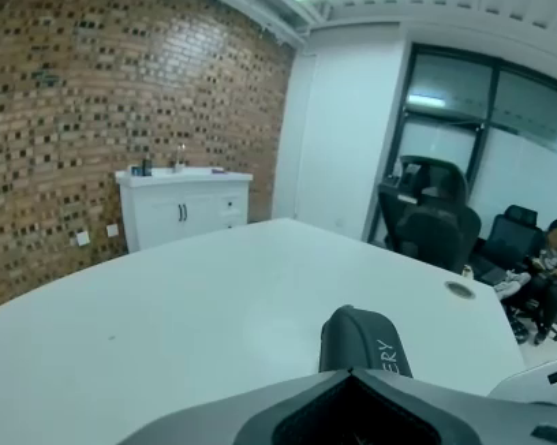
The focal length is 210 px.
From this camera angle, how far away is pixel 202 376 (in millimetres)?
148

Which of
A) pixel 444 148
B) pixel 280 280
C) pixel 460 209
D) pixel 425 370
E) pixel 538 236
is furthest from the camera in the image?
pixel 444 148

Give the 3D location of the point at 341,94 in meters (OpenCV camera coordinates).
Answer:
(0.584, -1.393, 2.065)

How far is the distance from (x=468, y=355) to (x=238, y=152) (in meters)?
2.441

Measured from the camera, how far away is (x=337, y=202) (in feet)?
7.320

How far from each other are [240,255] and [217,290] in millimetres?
103

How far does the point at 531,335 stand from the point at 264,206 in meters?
3.310

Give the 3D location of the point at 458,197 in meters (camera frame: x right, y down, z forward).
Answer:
(0.559, -0.112, 0.512)

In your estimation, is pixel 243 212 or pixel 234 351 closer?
pixel 234 351

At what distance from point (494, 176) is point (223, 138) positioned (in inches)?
106.99

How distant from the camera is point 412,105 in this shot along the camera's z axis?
71.34 inches

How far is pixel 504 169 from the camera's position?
127.3cm

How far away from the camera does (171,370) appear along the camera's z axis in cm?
15.2

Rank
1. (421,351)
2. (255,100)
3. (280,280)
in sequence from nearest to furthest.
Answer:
(421,351), (280,280), (255,100)

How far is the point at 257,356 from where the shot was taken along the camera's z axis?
168 millimetres

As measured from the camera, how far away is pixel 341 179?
2168mm

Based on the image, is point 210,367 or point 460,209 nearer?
point 210,367

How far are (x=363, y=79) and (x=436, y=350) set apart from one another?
246.5 centimetres

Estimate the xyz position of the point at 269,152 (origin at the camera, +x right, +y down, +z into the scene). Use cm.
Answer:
(-12.8, -85.9, 263.0)

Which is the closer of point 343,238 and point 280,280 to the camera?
point 280,280

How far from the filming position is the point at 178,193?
1.504 metres

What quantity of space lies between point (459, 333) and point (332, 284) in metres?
0.192

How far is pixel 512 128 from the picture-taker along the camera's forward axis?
1178mm
